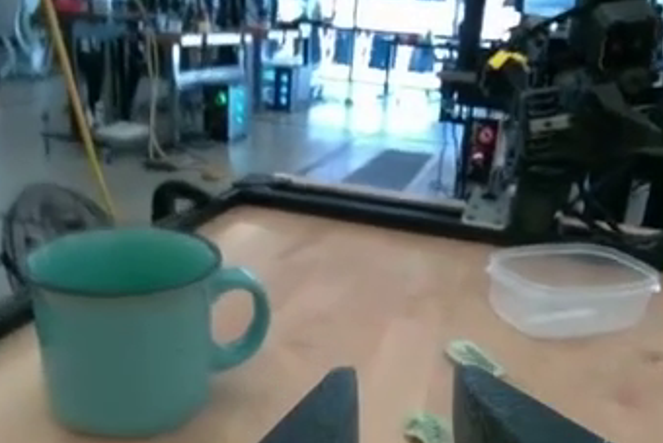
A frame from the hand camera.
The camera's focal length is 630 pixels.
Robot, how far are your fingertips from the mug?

Around 27.0 cm, I'd say.

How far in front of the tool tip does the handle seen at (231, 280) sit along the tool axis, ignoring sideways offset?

Estimated 27.0 cm.

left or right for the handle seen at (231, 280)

Left, no doubt.

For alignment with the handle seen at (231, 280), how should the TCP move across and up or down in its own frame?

It's 8.0 cm to the left and 8.1 cm down in the gripper's frame.

